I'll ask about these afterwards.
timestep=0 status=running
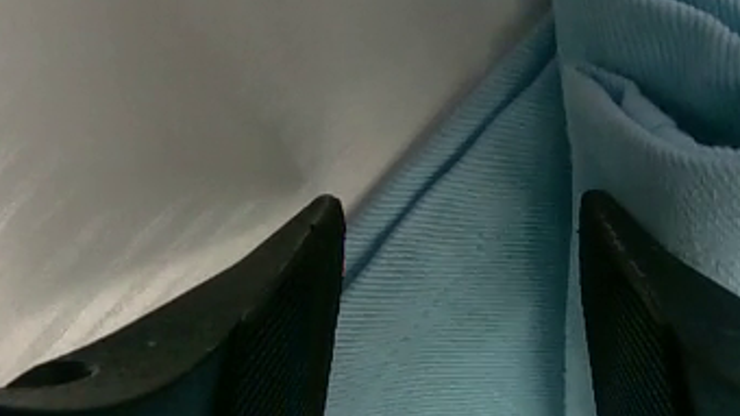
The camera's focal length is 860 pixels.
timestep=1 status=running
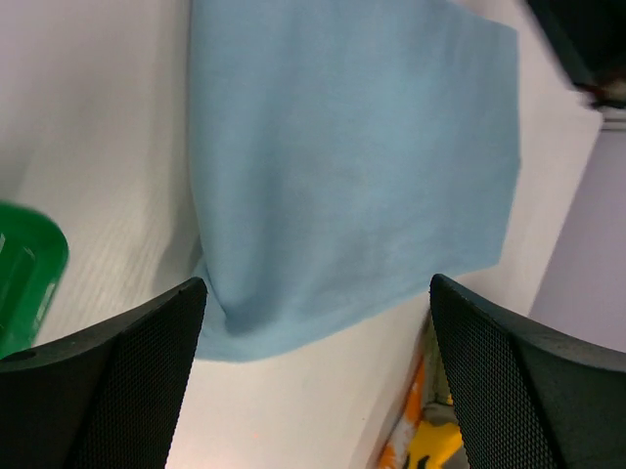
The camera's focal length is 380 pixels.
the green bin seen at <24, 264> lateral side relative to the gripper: Left
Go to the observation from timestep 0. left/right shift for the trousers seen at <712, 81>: 4.7cm right
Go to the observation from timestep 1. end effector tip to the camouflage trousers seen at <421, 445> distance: 40.6cm
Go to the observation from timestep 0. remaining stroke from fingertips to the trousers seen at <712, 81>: 2.0cm
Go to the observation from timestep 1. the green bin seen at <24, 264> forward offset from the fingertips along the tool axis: 0.9cm
